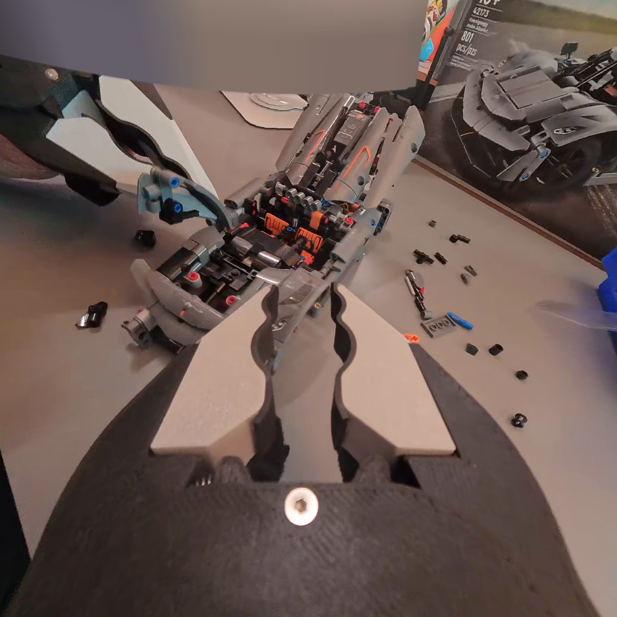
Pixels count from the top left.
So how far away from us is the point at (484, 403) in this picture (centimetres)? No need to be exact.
approx. 21 cm
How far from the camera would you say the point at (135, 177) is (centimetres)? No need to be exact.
approx. 18 cm
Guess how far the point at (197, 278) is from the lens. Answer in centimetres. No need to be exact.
approx. 18 cm
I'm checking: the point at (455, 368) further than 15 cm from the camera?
yes
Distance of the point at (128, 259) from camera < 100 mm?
no
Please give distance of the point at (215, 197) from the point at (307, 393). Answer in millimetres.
approx. 150 mm
